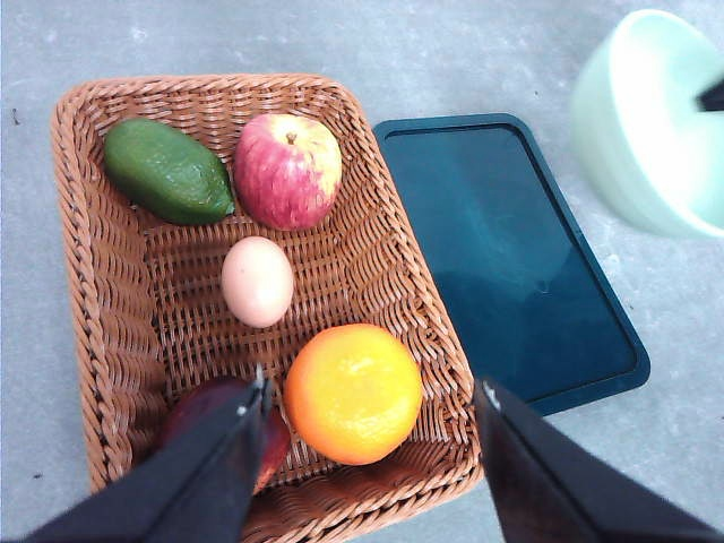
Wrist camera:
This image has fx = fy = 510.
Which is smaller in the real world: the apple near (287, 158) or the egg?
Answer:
the egg
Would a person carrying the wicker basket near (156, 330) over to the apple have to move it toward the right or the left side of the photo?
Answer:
right
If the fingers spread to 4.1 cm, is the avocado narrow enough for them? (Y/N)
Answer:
N
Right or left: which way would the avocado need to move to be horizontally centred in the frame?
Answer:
right
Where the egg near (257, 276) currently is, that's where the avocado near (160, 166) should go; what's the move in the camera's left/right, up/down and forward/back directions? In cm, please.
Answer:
5.9 cm to the right, 6.6 cm down, 0.5 cm back
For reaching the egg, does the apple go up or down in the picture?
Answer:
down
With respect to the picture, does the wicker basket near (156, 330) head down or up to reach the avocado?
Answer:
up
